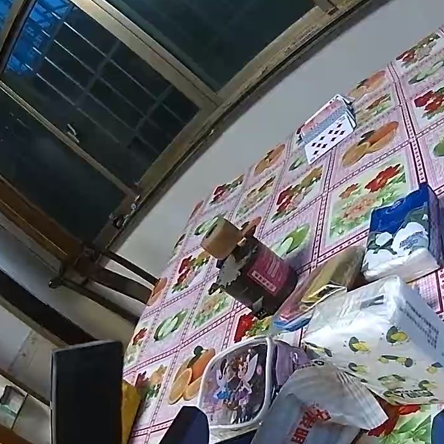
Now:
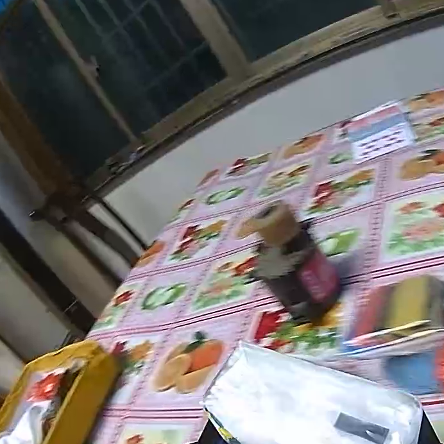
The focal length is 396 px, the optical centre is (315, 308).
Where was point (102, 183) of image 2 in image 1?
[112, 239]
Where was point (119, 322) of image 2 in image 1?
[138, 357]
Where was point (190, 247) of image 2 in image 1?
[187, 278]
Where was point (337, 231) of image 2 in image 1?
[293, 229]
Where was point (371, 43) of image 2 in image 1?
[320, 43]
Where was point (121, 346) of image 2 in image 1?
[142, 377]
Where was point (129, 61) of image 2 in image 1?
[105, 120]
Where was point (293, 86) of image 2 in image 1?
[261, 103]
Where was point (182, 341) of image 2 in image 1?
[186, 358]
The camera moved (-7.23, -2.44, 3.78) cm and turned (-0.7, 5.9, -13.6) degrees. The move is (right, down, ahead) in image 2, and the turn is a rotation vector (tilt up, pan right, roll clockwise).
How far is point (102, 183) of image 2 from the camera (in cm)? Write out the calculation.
Same point in image 1: (112, 239)
Lens distortion: too large to triangulate
Estimated depth ≈ 175.3 cm
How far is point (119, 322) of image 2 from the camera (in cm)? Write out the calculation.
Same point in image 1: (138, 357)
Lens distortion: too large to triangulate
Estimated depth ≈ 52.1 cm
